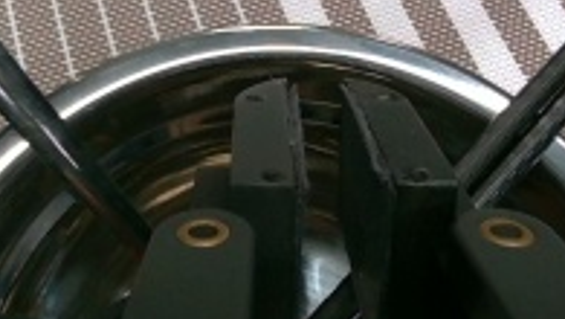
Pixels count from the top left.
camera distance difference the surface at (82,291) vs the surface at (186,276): 5.0 cm
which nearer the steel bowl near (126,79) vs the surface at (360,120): The surface at (360,120)
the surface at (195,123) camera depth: 10.9 cm
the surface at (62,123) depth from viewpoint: 11.1 cm
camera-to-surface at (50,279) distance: 10.7 cm
